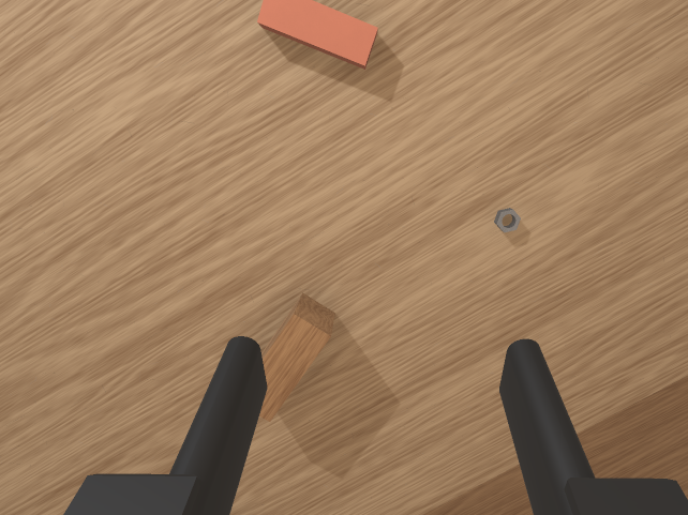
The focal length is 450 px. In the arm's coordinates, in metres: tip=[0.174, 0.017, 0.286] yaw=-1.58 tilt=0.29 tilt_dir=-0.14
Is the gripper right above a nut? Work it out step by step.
Nut: at (511, 225)
Going straight down, the gripper lands at: (371, 203)
Error right in the image ≈ 0.127 m
Error up in the image ≈ -0.018 m
Image right, in the arm's axes = (cos(yaw), sin(yaw)) = (cos(-1.58), sin(-1.58)) = (-0.009, -1.000)
Image up, in the arm's axes = (-sin(yaw), cos(yaw)) = (1.000, -0.009)
Move = error right × image right + error up × image up = 0.127 × (-0.009, -1.000) + (-0.018) × (1.000, -0.009) = (-0.019, -0.127) m
Goal = tip + move = (0.174, 0.017) + (-0.019, -0.127) = (0.155, -0.110) m
Distance to move = √((-0.019)² + (-0.127)²) = 0.128 m
Lined up (within 0.02 m)? 0.128 ≥ 0.02, so no
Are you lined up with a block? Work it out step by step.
Block: at (294, 350)
Going straight down, the gripper lands at: (371, 203)
Error right in the image ≈ -0.066 m
Error up in the image ≈ -0.118 m
Image right, in the arm's axes = (cos(yaw), sin(yaw)) = (cos(-1.58), sin(-1.58)) = (-0.009, -1.000)
Image up, in the arm's axes = (-sin(yaw), cos(yaw)) = (1.000, -0.009)
Move = error right × image right + error up × image up = -0.066 × (-0.009, -1.000) + (-0.118) × (1.000, -0.009) = (-0.117, 0.067) m
Goal = tip + move = (0.174, 0.017) + (-0.117, 0.067) = (0.057, 0.084) m
Distance to move = √((-0.117)² + 0.067²) = 0.135 m
Lined up (within 0.02 m)? 0.135 ≥ 0.02, so no
